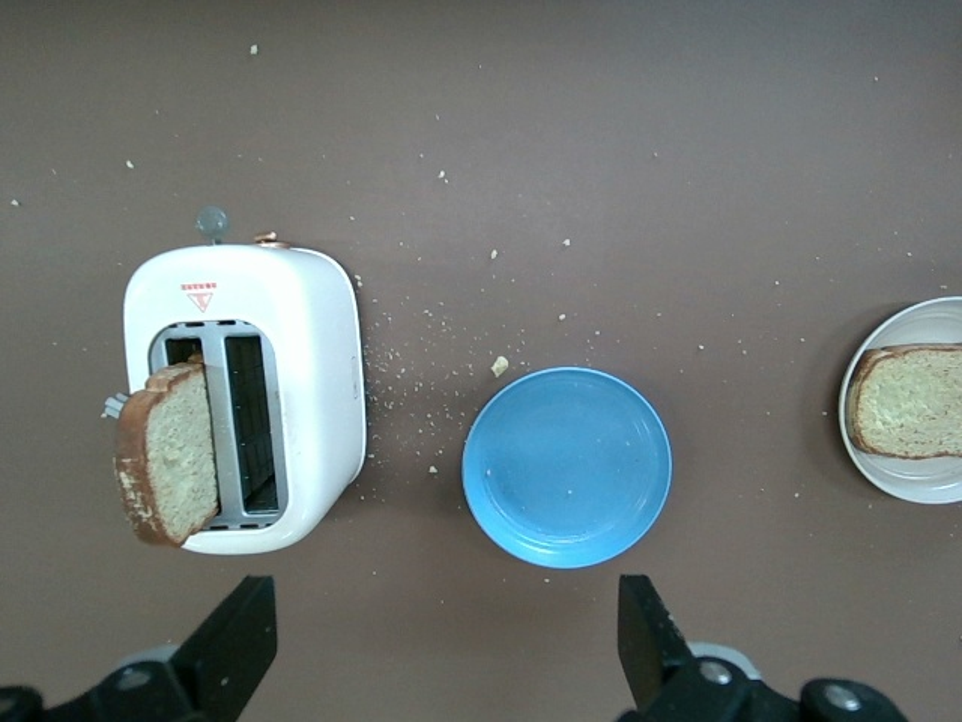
Without touching the camera, which way should the toast slice located at 166,467 be moved sideways so that it's centred horizontally in the frame? Right
Please say which way the toaster located at 265,307 must be moved horizontally for it to be centred in this photo. Right
The blue plate located at 565,465 is fixed in place; which horizontal direction should the toast slice located at 166,467 be shifted to reach it? Right
Say whether the toaster located at 265,307 appears up or down from the blue plate located at 565,465 in the image. Up
If a person carried the toast slice located at 166,467 to the blue plate located at 565,465, would they be moving it farther from the camera or closer to the camera? Farther
